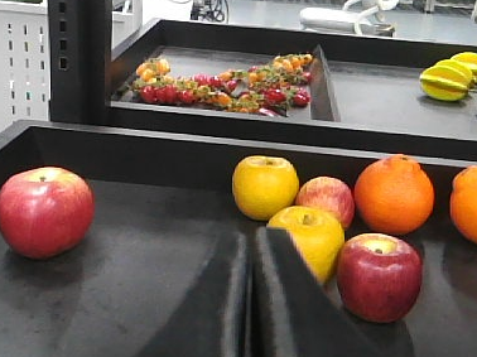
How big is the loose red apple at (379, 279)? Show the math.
True size ≈ 8.2 cm
Opposite edges: (379, 234), (379, 322)
Size in pixels = 322 - 234 = 88 px
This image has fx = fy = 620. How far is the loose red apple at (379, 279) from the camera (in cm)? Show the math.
Distance = focal length × true size / size in pixels = 620 × 8.2 / 88 = 57.8 cm
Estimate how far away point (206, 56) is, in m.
1.499
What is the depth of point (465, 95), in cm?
127.8
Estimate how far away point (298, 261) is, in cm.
10.1
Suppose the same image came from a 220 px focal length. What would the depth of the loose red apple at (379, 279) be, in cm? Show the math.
Distance = focal length × true size / size in pixels = 220 × 8.2 / 88 = 20.5 cm
